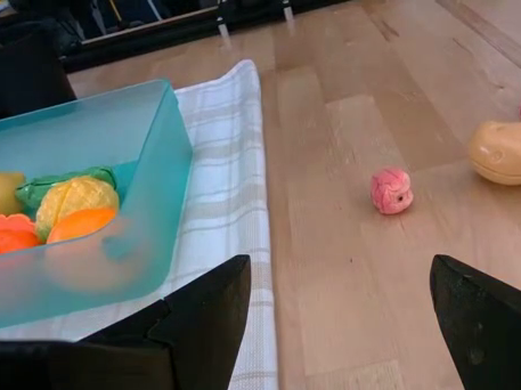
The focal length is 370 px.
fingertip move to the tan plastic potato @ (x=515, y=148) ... 11.5cm to the right, 1.4cm up, 12.8cm forward
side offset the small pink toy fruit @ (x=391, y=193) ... 4.2cm to the right
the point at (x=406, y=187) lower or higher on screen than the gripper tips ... higher
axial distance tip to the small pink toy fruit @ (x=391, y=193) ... 13.3cm
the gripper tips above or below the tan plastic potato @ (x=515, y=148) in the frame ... below
